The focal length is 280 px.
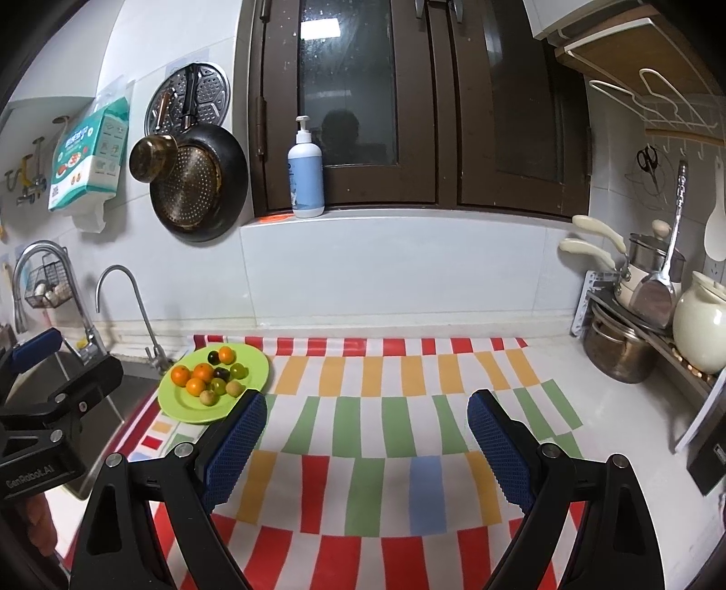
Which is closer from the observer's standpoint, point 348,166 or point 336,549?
point 336,549

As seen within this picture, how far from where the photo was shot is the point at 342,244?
1.559ft

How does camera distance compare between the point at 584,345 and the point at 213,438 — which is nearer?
the point at 213,438

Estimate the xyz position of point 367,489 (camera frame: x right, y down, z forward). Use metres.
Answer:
(0.001, 0.202, 0.276)

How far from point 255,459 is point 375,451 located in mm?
157

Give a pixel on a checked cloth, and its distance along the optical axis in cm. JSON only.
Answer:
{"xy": [386, 430], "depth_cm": 35.8}

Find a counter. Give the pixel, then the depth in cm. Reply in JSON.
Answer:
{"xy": [563, 367], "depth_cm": 44.1}

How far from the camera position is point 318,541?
214 millimetres

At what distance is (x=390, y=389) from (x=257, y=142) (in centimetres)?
51.2

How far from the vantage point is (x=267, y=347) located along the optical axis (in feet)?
1.75

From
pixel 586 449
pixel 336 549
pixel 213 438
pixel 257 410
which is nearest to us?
pixel 213 438

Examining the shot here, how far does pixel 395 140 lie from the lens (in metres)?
0.46

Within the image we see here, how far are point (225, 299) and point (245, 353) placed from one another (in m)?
0.12

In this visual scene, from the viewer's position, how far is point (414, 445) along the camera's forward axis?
0.33 metres

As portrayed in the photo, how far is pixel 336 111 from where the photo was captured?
434 millimetres

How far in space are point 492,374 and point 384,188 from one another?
0.39 metres

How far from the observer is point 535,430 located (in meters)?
0.33

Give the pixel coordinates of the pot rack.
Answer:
(635, 317)

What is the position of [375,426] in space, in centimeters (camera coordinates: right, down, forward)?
(1.3, 15.8, 36.5)

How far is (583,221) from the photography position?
0.38 meters
